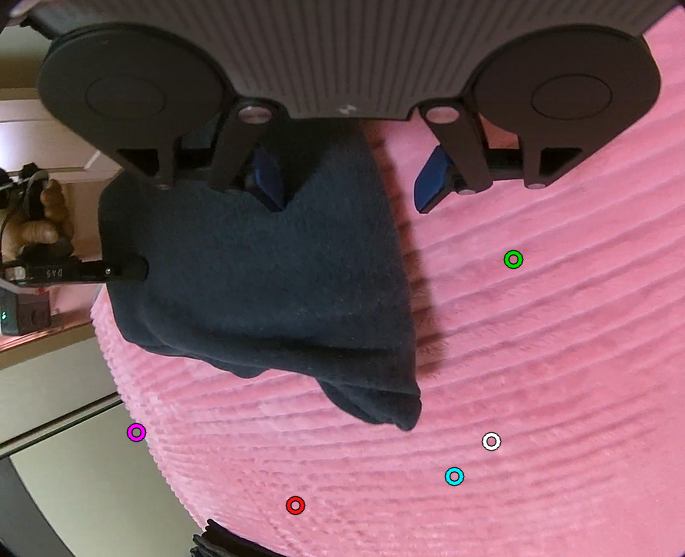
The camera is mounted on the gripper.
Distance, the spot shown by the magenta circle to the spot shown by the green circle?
approximately 151.3 cm
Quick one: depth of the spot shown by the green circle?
approximately 14.7 cm
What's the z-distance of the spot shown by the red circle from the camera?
approximately 26.2 cm
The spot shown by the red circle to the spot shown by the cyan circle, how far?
approximately 18.1 cm
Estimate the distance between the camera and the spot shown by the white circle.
approximately 16.5 cm
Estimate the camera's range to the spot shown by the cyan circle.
approximately 17.9 cm
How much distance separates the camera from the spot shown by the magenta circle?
approximately 104.5 cm
